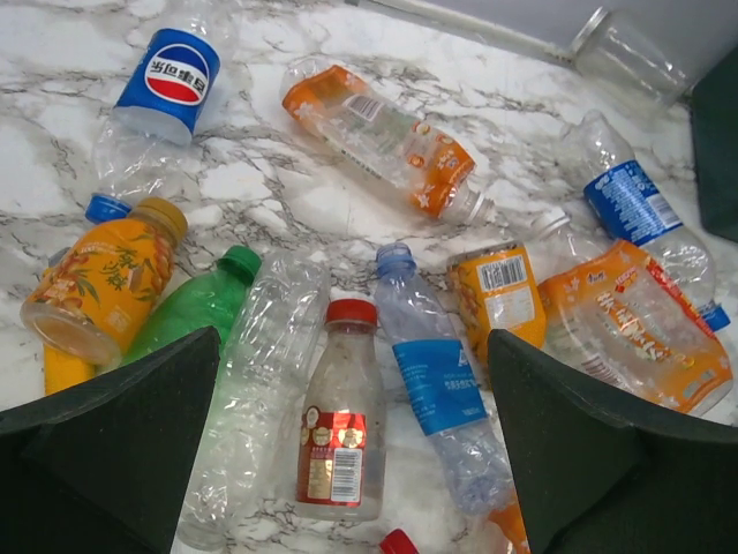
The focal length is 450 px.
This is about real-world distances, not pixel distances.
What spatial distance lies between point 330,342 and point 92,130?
0.274 m

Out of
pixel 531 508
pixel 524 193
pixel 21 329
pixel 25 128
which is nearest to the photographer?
pixel 531 508

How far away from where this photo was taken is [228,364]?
0.917ft

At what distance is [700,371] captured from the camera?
343 mm

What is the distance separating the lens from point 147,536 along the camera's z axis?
102 millimetres

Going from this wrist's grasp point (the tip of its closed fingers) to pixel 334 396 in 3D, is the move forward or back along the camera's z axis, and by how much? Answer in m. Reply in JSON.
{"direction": "forward", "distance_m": 0.155}

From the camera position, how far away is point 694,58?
20.45 inches

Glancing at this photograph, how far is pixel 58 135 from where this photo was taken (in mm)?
373

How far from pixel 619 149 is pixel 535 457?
0.415 metres

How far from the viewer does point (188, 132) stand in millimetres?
364

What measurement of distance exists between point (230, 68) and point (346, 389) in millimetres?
327

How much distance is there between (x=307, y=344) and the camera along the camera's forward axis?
11.95 inches

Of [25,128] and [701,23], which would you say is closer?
[25,128]

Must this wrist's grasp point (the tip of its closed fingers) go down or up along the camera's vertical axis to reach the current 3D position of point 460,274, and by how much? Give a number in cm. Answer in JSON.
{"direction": "up", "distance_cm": 2.5}

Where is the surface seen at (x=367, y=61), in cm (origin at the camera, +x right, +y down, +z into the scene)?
(-0.6, -23.0, 46.8)

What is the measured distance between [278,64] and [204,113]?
94mm

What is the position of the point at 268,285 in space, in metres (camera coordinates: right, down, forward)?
(-0.068, 0.002, 0.296)

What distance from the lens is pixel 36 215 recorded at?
0.348 meters

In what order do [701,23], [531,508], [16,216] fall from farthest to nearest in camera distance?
[701,23], [16,216], [531,508]

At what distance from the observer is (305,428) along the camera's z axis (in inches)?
11.92

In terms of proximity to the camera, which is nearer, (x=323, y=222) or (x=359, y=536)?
(x=359, y=536)

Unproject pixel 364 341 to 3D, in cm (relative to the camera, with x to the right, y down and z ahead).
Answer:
(-0.6, 4.2, 33.0)

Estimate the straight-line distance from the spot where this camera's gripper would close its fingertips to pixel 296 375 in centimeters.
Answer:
16.1

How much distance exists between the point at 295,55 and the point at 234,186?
0.536ft

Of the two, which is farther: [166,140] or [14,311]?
[166,140]

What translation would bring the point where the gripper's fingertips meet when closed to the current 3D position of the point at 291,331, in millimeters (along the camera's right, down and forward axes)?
(-47, 13, 147)

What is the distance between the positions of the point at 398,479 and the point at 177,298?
20.7 centimetres
